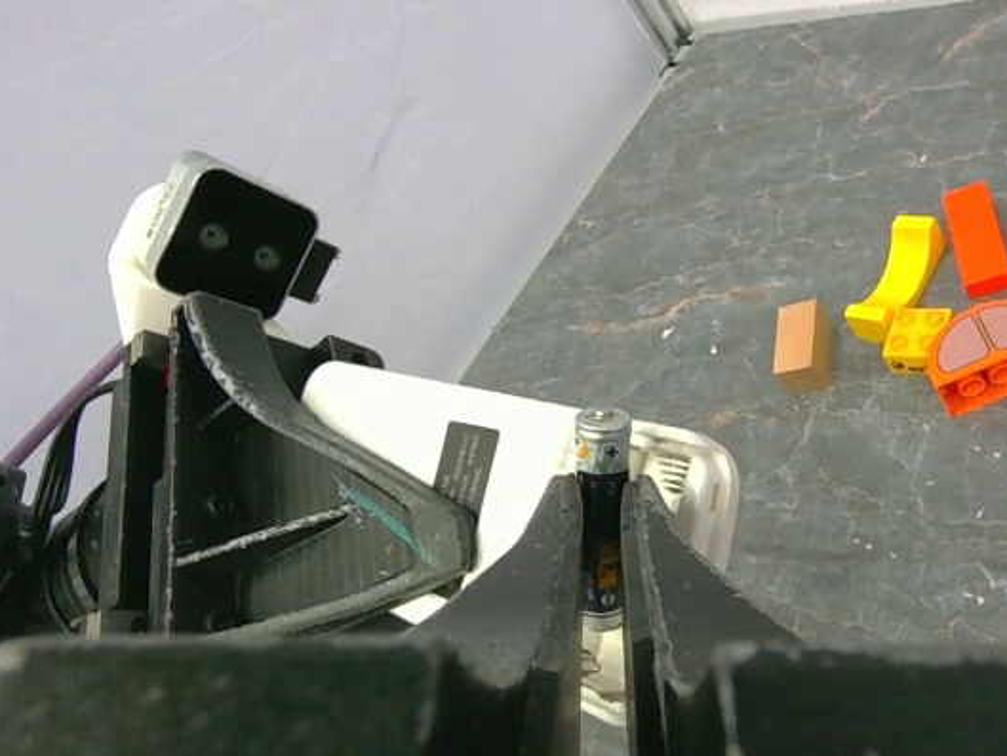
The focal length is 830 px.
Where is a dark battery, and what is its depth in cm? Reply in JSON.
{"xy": [598, 423], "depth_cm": 14.0}
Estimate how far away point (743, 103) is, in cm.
68.8
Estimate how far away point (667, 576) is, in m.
0.10
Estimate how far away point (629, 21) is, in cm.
82.9
